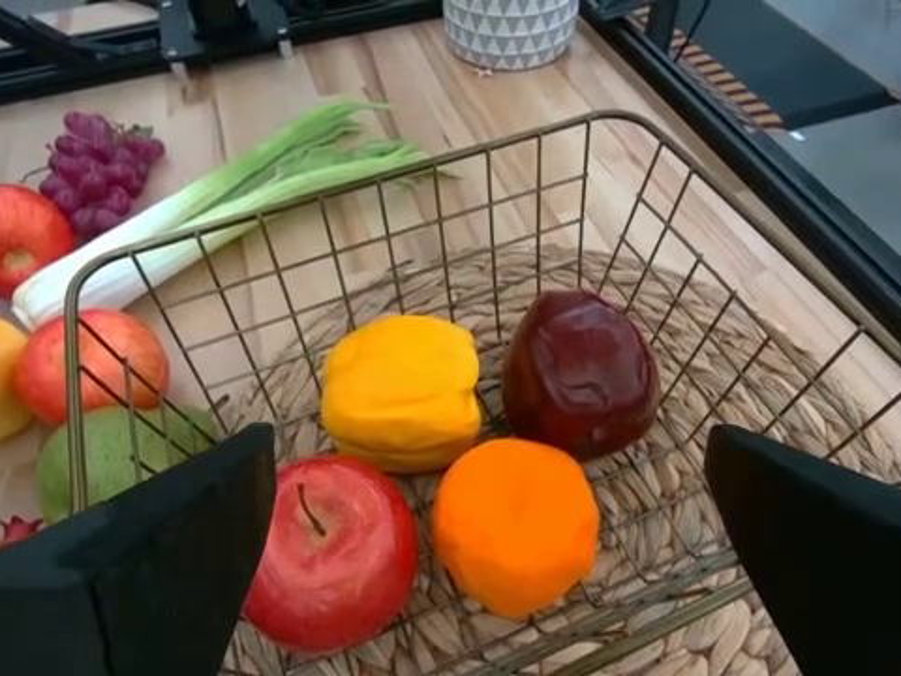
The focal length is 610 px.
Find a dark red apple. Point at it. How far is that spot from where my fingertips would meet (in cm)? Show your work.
Where the fingertips would meet: at (502, 445), depth ≈ 10.9 cm
Dark red apple: at (580, 365), depth ≈ 28.4 cm
Ahead = object depth − fingertip depth = 28.4 − 10.9 = 17.5 cm
Right of the fingertips ≈ 5.4 cm
Down from the fingertips ≈ -0.8 cm
Distance = √(ahead² + right² + down²) = √(17.5² + 5.4² + (-0.8)²) = 18.3 cm
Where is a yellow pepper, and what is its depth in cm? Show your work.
Location: (400, 412)
Edge pixels: (400, 316), (400, 472)
Apparent size = 472 − 316 = 156 px
True size ≈ 7.7 cm
Depth = focal length × true size ÷ apparent size = 610 × 7.7 ÷ 156 = 30.1 cm
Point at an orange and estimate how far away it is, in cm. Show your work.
Location: (517, 509)
Edge pixels: (467, 454), (565, 591)
Apparent size = √((565 − 467)² + (591 − 454)²) = 168 px
True size ≈ 6.9 cm
Depth = focal length × true size ÷ apparent size = 610 × 6.9 ÷ 168 = 25.1 cm
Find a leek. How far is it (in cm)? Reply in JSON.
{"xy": [295, 166], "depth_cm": 45.7}
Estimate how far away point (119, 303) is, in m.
0.39
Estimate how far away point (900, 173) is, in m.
1.66
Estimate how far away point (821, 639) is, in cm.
8.0
